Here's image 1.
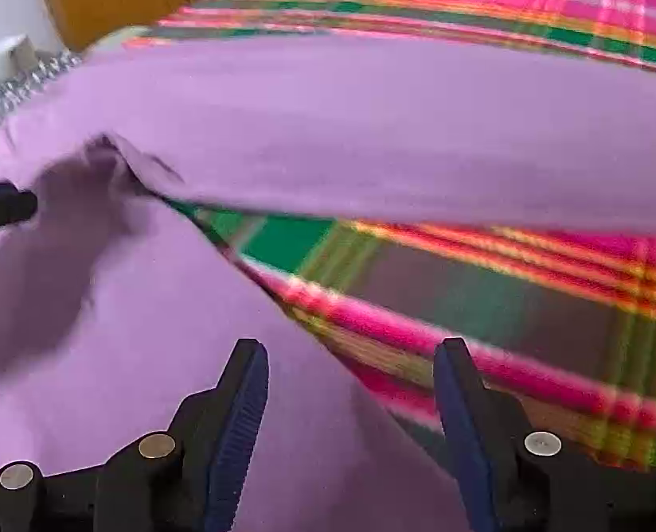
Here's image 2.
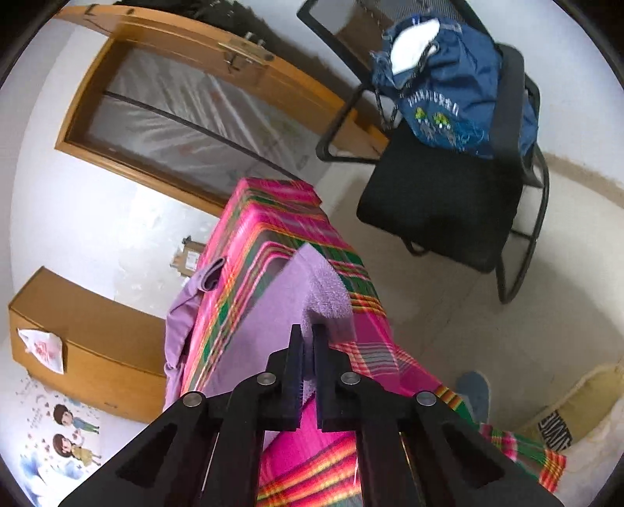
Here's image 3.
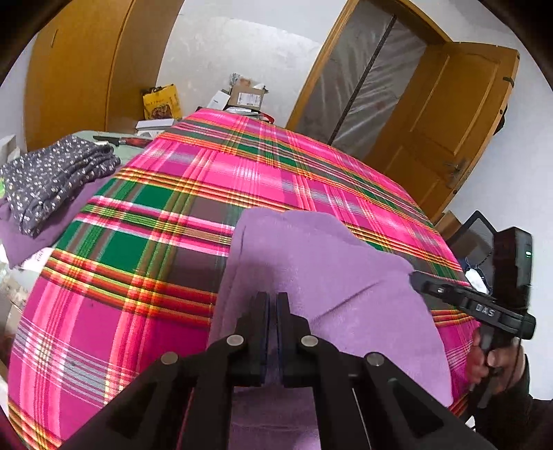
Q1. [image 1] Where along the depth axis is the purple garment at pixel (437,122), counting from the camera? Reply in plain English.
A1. About 26.7 centimeters.

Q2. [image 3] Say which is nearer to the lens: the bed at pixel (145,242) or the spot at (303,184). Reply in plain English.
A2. The bed at pixel (145,242) is closest.

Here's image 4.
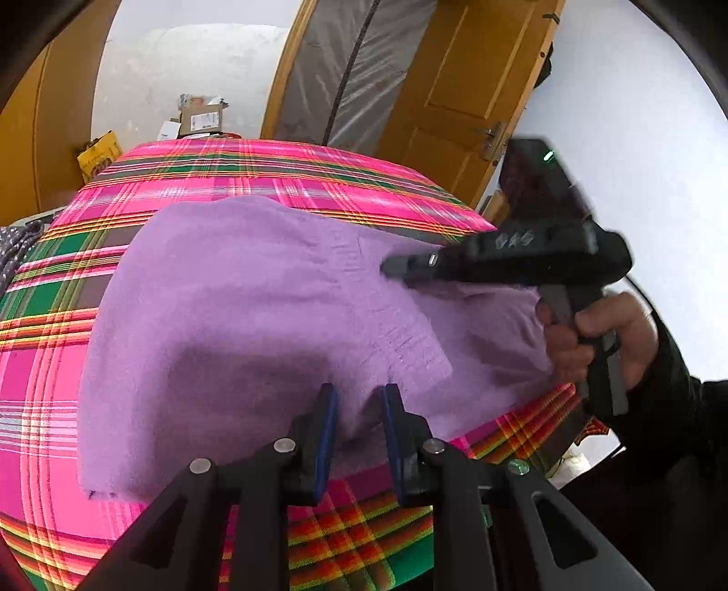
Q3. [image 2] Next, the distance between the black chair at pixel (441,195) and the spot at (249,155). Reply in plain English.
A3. Approximately 150.9 centimeters.

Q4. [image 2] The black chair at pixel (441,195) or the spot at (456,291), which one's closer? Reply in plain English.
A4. The black chair at pixel (441,195) is nearer the lens.

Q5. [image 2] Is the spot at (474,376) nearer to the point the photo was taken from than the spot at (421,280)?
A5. yes

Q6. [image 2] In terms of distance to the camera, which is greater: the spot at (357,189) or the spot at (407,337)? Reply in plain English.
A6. It would be the spot at (357,189).

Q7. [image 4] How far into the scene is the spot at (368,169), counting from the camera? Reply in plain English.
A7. I'd say 55.1 centimeters.

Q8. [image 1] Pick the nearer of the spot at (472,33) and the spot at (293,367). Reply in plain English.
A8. Looks like the spot at (293,367).

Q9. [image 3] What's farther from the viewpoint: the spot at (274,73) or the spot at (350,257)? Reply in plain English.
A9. The spot at (274,73) is the more distant one.

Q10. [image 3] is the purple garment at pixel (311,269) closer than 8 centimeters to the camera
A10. no

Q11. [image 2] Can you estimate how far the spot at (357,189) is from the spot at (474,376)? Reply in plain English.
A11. Around 119.2 centimeters, point to point.

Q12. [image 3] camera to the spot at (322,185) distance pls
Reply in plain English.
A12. The camera is 36.1 centimeters from the spot at (322,185).

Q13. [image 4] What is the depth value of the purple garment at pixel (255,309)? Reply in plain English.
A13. Maybe 13.6 centimeters.

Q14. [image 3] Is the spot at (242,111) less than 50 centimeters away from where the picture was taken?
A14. no

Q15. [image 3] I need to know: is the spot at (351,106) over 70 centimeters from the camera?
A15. yes

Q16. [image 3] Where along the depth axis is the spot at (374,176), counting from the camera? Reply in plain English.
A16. Looks like 60.2 centimeters.

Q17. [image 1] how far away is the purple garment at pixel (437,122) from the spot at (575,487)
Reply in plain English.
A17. Roughly 23.5 centimeters in a straight line.

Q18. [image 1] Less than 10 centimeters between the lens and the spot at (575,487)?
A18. yes

